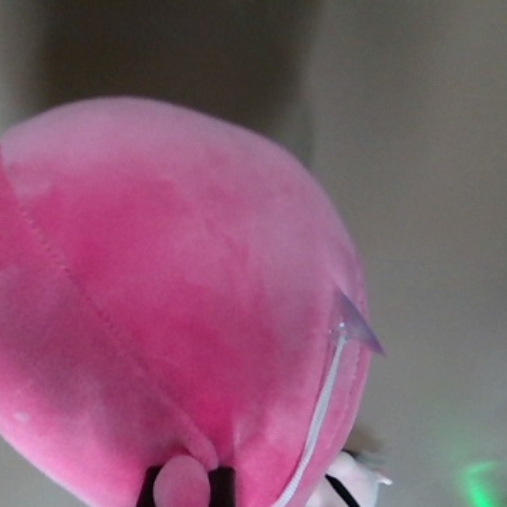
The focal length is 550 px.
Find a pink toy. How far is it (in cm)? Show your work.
Position in the image: (148, 290)
Opposite edges: (12, 127), (308, 496)
Apparent span = sqrt((308 - 12)^2 + (496 - 127)^2) = 473 px
True span ≈ 15.0 cm
Depth = focal length * true span / apparent span = 550 * 15.0 / 473 = 17.4 cm
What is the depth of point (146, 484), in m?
0.147
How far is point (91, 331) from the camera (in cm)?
16.3
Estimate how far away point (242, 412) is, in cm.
15.9
